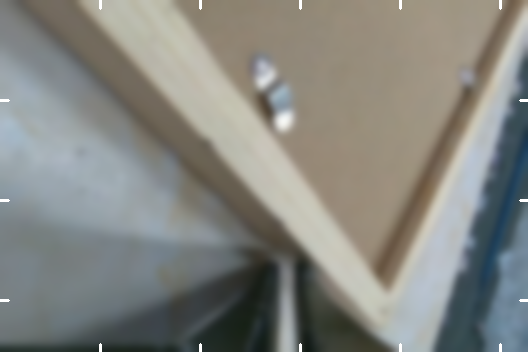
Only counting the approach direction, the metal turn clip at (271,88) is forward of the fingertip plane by 2.7 centimetres.
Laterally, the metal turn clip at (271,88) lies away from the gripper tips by 0.5 centimetres left.
